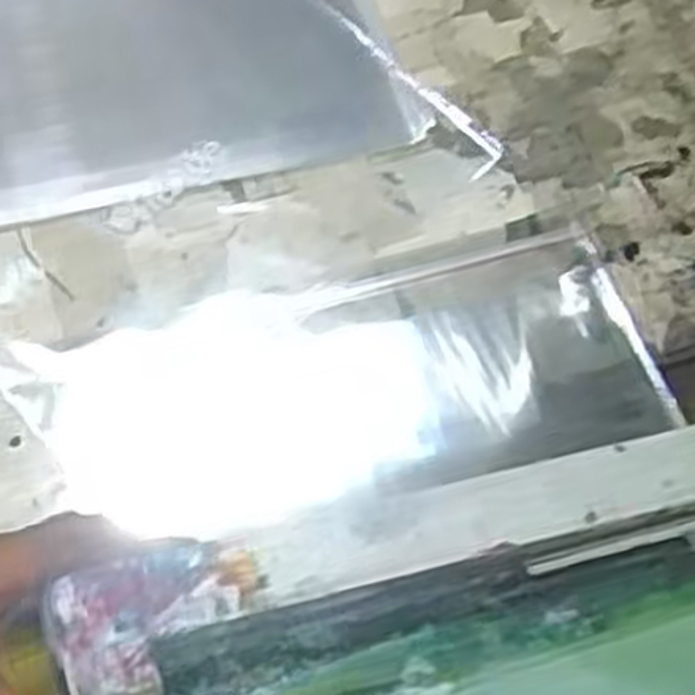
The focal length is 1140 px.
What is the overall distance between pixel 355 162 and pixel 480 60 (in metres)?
0.109

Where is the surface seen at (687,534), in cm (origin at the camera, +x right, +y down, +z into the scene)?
(14.7, 8.0, 53.6)

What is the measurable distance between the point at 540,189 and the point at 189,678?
0.345 metres

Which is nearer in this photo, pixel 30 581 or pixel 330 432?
pixel 30 581

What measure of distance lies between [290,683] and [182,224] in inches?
10.16

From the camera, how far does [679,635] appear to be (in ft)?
1.685

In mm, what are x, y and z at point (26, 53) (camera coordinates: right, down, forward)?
(-190, -175, 647)

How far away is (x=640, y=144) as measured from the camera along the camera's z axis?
67.8 cm

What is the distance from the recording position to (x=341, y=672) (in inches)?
18.15

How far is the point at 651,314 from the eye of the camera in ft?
2.066

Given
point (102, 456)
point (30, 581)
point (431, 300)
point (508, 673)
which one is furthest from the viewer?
point (431, 300)

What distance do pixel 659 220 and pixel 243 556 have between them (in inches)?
13.40

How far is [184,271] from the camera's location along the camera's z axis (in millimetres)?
602

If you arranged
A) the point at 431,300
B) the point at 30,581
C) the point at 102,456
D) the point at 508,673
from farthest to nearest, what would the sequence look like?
the point at 431,300
the point at 102,456
the point at 508,673
the point at 30,581

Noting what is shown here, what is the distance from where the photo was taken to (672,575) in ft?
1.723

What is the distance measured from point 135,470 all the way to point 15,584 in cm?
13.8

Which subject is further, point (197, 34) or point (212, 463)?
point (197, 34)

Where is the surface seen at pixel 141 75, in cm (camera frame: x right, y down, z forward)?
(-12.0, -15.9, 64.7)

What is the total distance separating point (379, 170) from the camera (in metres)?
0.643

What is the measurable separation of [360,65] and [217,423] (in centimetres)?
23.8

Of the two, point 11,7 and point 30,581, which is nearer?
point 30,581

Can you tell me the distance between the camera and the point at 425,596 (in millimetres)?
484

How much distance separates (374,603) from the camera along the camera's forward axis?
47.5 cm
